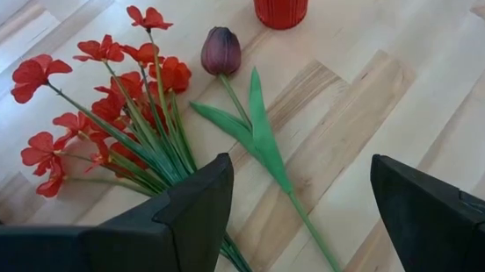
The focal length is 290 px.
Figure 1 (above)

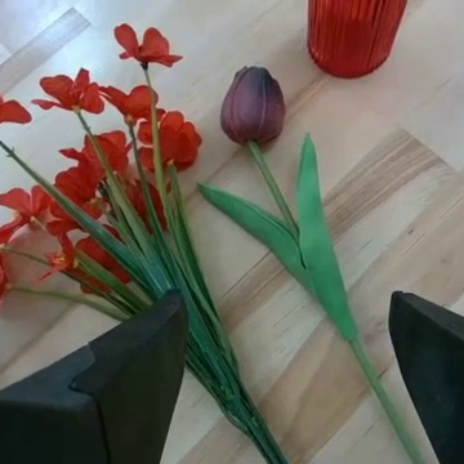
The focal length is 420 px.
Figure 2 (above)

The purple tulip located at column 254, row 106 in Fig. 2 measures 3 cm across.
